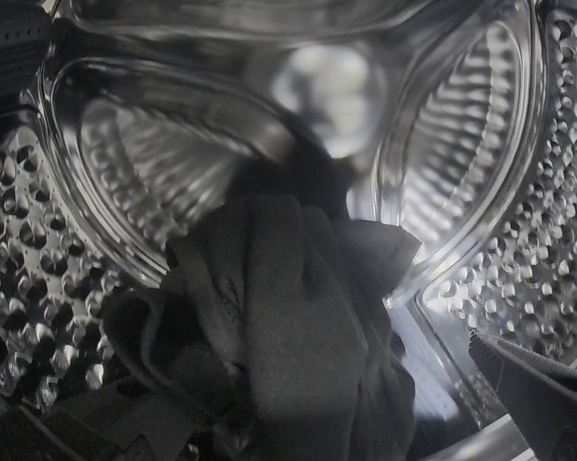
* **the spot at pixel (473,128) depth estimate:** 7.8 inches.
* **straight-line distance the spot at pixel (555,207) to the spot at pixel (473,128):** 4.8 inches.
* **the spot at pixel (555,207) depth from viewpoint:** 5.9 inches.
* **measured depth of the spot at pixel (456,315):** 8.9 inches.
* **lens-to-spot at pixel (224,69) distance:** 6.4 inches.
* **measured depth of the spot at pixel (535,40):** 4.8 inches.
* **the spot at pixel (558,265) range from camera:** 5.4 inches.
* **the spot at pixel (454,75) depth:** 6.4 inches.
